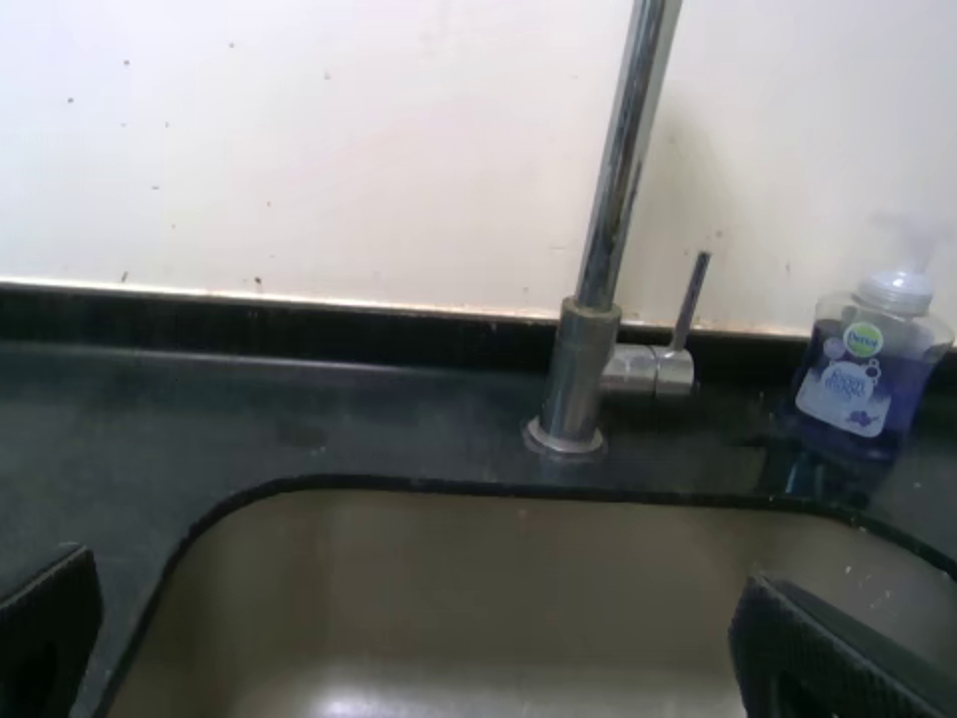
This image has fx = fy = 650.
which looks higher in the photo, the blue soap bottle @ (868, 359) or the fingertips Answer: The blue soap bottle @ (868, 359)
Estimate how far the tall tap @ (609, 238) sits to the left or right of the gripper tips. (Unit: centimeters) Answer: 8.9 centimeters right
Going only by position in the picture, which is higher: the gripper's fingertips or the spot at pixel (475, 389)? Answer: The spot at pixel (475, 389)
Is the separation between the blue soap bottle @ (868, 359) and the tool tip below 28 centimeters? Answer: Nope
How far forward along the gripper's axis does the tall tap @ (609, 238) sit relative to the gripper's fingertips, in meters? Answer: 0.288 meters
